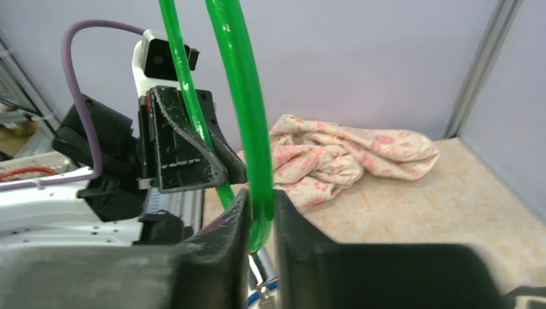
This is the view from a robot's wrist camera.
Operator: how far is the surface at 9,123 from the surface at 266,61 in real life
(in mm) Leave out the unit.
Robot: 1036
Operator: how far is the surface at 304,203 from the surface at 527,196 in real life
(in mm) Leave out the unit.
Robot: 501
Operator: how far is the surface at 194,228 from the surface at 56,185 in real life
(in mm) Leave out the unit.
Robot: 310
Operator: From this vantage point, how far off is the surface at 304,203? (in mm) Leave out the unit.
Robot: 596
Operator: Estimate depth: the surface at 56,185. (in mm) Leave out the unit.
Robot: 357
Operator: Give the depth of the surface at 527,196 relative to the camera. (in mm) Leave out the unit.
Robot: 615
